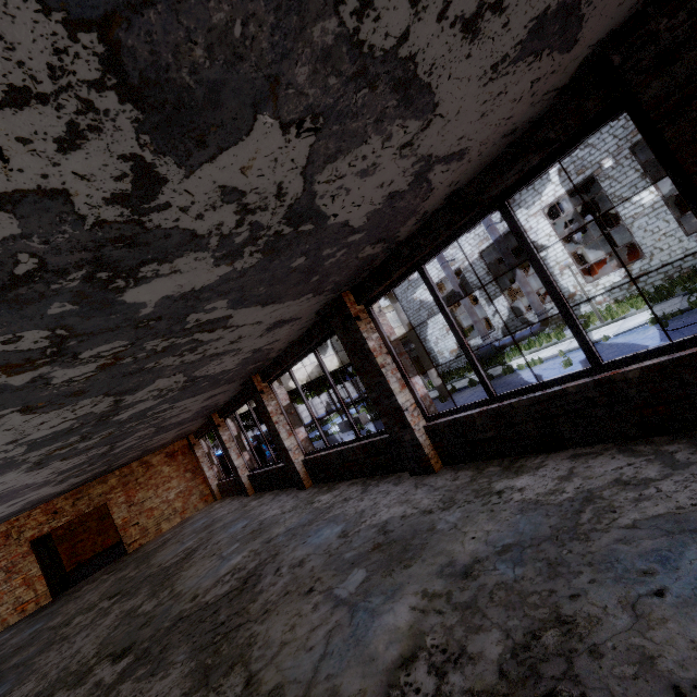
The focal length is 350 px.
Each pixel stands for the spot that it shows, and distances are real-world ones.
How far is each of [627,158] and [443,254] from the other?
1115 centimetres

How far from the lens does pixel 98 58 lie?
1195 millimetres

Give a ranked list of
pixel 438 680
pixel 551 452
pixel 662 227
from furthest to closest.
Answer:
pixel 662 227 → pixel 551 452 → pixel 438 680

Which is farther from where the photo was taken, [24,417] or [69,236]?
[24,417]

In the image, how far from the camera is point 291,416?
929cm

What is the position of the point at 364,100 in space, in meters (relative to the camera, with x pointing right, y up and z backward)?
(0.09, 1.41, -1.98)

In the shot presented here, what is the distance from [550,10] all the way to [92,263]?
3.11 metres

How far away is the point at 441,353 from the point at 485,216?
83.2 feet

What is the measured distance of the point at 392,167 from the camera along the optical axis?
2.80 metres

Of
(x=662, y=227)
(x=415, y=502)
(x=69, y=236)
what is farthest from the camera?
(x=662, y=227)

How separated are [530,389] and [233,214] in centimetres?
380

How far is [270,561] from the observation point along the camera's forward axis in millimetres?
5336

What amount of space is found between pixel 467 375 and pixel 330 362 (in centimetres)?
922

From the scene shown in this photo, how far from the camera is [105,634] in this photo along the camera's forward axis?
5.95m

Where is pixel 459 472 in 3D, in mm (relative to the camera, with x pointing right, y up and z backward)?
(1579, -1765, -4977)

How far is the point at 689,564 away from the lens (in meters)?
2.01

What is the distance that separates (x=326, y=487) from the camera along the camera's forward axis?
800 cm

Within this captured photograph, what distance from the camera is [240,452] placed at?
41.1 ft

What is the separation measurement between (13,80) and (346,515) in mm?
5777

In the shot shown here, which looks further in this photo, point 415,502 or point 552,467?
point 415,502

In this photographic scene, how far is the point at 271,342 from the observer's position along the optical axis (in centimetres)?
656

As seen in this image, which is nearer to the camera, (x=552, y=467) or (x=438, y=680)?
(x=438, y=680)

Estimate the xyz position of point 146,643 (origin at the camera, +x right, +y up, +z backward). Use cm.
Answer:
(-276, -402, -475)
